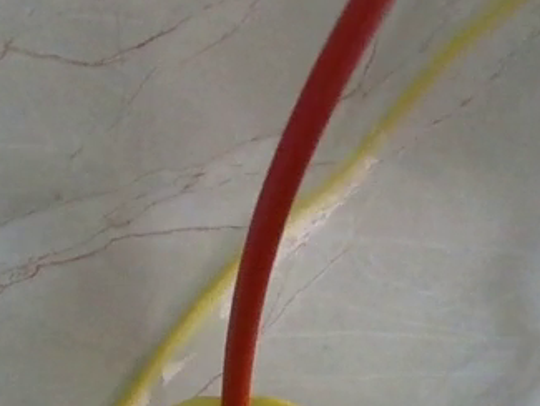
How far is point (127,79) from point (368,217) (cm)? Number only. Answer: 5.3
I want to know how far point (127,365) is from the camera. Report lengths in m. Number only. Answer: 0.119
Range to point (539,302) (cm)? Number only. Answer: 14.4
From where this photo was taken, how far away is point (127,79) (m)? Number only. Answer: 0.109
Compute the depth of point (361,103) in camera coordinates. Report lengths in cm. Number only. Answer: 12.3
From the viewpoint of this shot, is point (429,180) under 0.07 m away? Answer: No
